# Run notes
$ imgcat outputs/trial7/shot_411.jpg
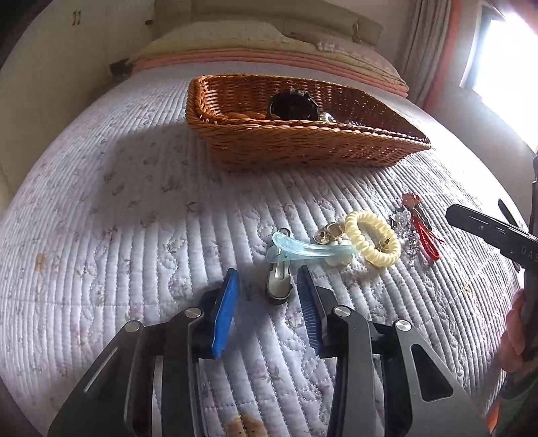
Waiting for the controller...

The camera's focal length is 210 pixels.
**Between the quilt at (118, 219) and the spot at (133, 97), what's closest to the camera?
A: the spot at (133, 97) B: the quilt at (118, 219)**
B

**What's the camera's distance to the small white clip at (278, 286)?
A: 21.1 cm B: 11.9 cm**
B

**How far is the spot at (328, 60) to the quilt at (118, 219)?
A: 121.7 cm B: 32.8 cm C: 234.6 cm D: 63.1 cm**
A

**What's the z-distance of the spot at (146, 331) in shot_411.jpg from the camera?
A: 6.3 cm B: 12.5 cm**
A

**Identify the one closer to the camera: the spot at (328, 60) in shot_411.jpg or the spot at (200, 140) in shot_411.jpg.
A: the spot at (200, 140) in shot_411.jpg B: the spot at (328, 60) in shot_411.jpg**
A

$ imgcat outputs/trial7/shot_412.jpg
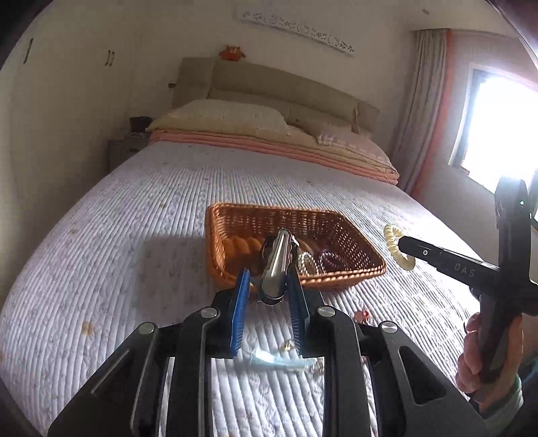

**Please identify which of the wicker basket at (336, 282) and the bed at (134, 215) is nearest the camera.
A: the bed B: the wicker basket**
B

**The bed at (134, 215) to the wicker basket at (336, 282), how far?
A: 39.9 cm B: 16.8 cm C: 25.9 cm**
A

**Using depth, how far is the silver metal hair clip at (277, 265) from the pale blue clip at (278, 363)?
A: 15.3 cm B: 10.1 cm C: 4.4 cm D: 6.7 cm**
A

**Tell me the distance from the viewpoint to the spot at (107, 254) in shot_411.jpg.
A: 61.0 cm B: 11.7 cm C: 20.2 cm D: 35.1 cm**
B

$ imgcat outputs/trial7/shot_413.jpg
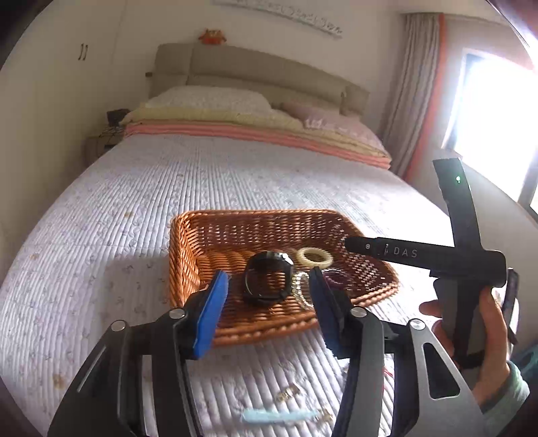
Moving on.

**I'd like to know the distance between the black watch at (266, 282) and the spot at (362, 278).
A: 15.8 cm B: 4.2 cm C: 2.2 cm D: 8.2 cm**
A

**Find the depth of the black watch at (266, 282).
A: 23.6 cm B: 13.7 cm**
A

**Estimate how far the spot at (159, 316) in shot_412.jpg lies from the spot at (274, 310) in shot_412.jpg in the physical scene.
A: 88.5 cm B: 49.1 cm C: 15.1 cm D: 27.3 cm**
C

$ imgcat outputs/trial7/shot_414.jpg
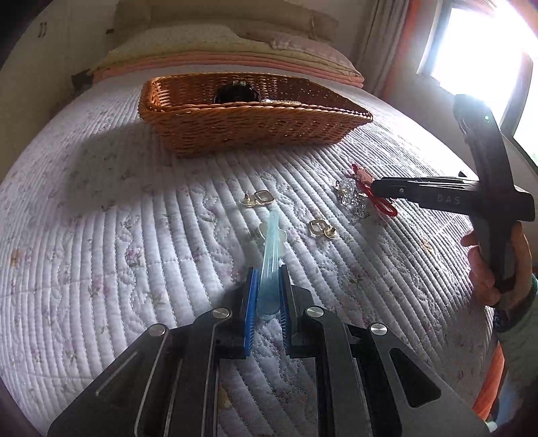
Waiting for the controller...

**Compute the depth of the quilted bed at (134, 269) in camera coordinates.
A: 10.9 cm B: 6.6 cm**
A

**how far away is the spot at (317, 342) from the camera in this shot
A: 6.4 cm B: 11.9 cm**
A

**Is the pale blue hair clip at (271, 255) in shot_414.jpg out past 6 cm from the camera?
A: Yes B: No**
A

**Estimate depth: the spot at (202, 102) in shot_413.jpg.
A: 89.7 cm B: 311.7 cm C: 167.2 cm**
A

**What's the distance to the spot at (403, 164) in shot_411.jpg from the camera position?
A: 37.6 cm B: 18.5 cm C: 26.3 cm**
C

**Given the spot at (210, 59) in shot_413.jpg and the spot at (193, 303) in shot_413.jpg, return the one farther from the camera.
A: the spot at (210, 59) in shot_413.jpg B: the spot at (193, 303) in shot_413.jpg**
A

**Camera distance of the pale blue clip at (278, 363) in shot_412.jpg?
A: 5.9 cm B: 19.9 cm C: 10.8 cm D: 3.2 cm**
B

